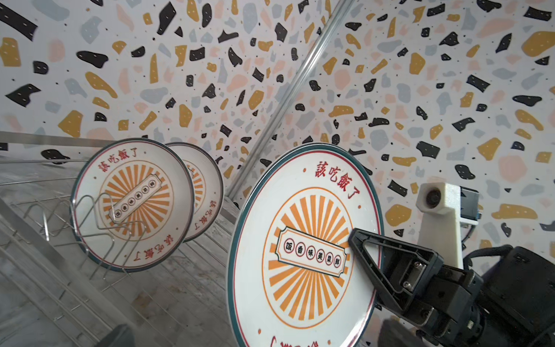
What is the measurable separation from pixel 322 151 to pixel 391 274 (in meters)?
0.142

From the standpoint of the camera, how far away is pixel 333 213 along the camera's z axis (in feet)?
0.773

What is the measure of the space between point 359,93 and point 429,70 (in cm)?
18.9

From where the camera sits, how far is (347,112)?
86.4 cm

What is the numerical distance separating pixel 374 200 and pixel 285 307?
0.430 feet

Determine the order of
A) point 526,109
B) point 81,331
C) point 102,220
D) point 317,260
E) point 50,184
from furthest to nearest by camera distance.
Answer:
point 526,109 → point 50,184 → point 102,220 → point 81,331 → point 317,260

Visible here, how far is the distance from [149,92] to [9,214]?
0.432 meters

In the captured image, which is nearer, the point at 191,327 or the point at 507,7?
the point at 191,327

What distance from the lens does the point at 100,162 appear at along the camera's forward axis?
0.351 meters

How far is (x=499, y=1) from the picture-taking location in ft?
2.502

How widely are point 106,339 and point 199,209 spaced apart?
39.7cm

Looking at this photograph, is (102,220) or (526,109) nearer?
(102,220)

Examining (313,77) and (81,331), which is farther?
(313,77)

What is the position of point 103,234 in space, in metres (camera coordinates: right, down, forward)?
(-0.250, 0.082, 0.330)

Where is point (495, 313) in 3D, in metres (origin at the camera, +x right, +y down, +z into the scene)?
(0.219, 0.134, 0.263)

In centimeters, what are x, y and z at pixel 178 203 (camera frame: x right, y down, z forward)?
(-14.4, 4.2, 34.8)

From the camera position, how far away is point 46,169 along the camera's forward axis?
17.00 inches

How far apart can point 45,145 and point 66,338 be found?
394 mm

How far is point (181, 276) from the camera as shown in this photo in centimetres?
41.8

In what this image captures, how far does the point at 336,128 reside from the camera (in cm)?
87.0

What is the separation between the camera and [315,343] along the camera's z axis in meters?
0.201

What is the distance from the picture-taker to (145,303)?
1.078ft

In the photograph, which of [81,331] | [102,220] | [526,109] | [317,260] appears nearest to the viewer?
[317,260]
